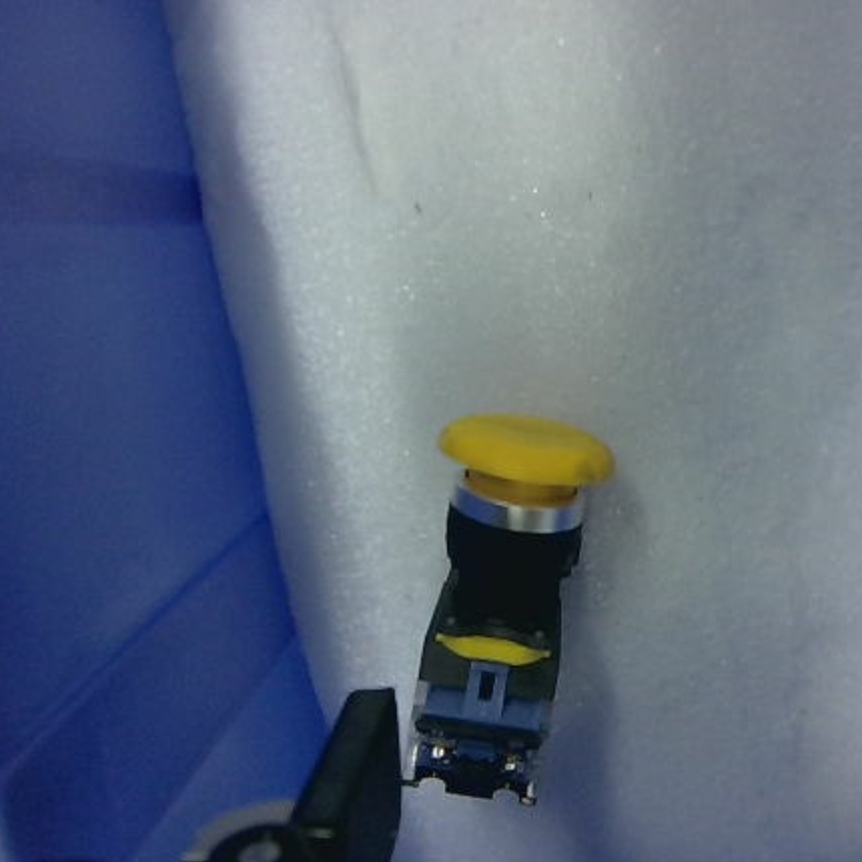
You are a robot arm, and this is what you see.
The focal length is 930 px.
Could the gripper sweep through the whole left half of the photo and hit the white foam?
A) no
B) yes
=> A
If the yellow button at (504,596) tows the white foam behind it, which way is the pair heading in the image, right or left?
A) right
B) left
=> B
